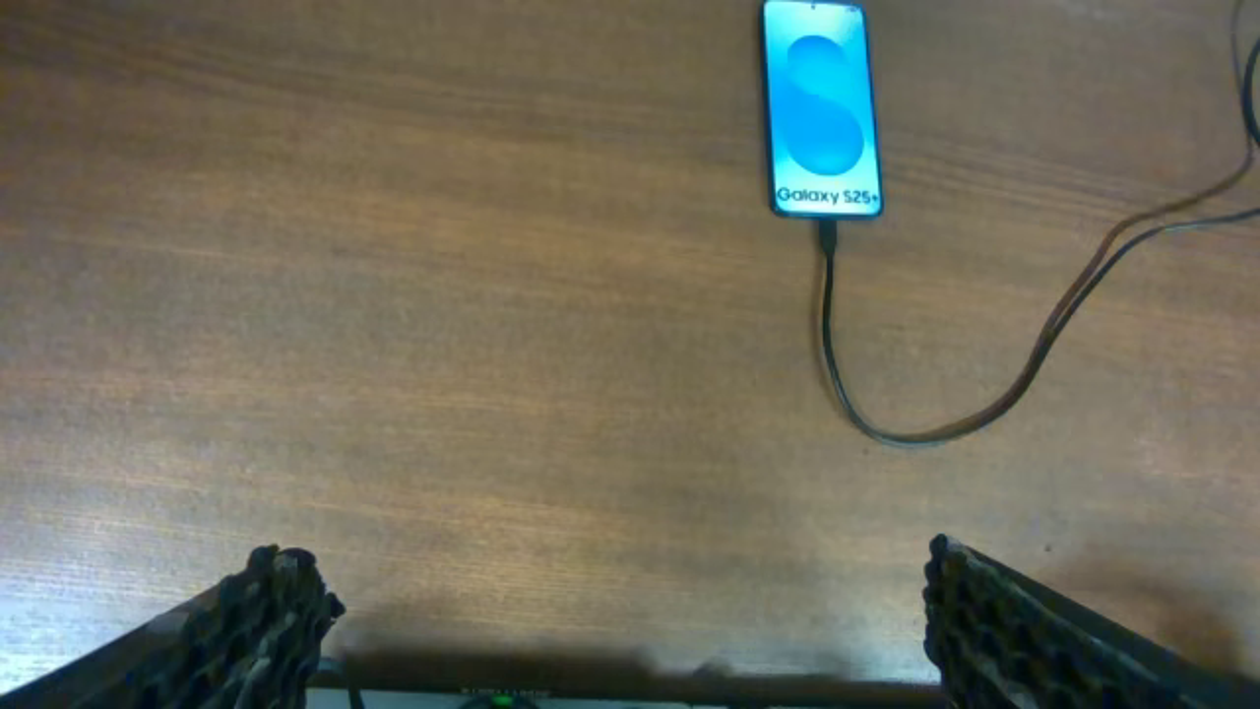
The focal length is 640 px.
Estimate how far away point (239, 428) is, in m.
0.349
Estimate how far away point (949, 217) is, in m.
0.436
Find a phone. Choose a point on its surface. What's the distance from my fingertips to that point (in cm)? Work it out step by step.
Where the fingertips would meet: pixel (625, 582), depth ≈ 9.5 cm
Phone: pixel (816, 58), depth ≈ 43.4 cm
Ahead = object depth - fingertip depth = 43.4 - 9.5 = 33.9 cm
Right of the fingertips ≈ 12.7 cm
Down from the fingertips ≈ -23.7 cm
Straight-line distance = √(ahead² + right² + down²) = √(33.9² + 12.7² + (-23.7)²) = 43.3 cm
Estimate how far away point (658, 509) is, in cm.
37.3
